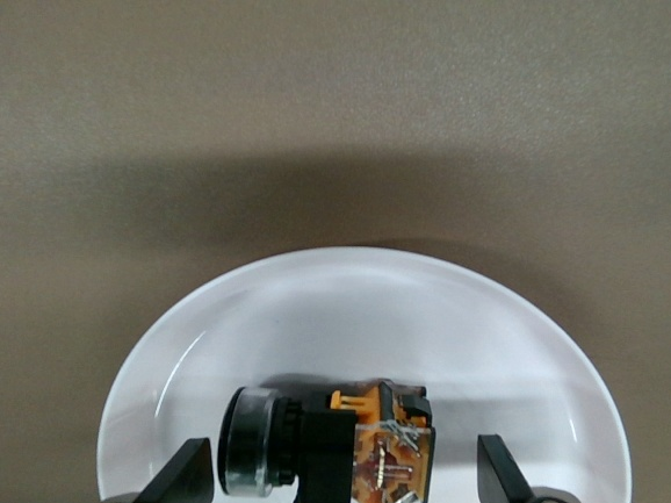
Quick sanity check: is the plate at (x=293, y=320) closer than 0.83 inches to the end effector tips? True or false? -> False.
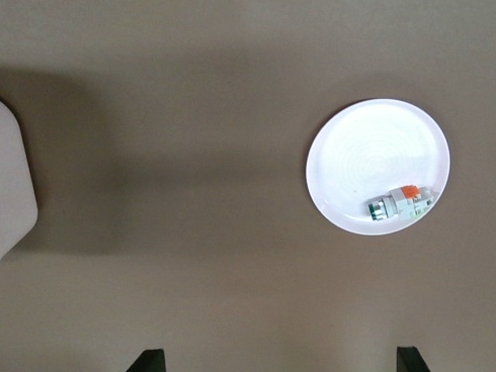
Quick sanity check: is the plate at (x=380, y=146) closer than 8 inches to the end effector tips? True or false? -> False.
